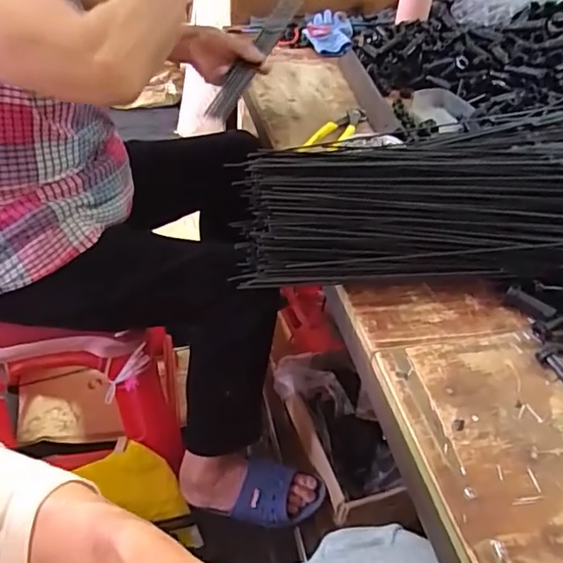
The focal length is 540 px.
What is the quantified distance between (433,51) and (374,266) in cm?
55.6

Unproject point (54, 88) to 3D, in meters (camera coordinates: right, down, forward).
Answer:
(-0.239, -0.204, 0.541)

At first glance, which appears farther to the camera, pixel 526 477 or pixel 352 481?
pixel 352 481

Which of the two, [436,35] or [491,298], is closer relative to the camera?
[491,298]

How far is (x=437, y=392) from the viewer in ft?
1.532

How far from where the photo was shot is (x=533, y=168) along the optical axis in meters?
0.551

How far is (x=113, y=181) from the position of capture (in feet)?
2.644

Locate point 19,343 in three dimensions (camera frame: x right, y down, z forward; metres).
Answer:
(-0.407, 0.093, 0.831)

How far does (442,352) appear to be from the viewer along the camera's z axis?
1.641 feet

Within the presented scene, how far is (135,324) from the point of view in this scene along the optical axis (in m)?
0.807

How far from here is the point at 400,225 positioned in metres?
0.535

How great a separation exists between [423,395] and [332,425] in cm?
63.7

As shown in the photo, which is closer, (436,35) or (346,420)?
(436,35)

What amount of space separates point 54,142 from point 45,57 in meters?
0.186

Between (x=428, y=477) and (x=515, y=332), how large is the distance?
0.593 feet

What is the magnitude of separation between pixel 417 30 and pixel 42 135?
2.233 feet

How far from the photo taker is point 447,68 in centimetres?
87.2

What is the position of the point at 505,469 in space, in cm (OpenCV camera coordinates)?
(16.3, 13.5, 42.3)

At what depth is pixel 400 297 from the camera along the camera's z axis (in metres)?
0.549

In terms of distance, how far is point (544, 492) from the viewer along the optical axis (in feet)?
1.353

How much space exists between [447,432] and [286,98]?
2.040ft

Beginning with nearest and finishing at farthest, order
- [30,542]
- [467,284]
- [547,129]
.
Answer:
[30,542]
[467,284]
[547,129]

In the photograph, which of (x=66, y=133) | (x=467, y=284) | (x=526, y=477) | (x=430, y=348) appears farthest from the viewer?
(x=66, y=133)
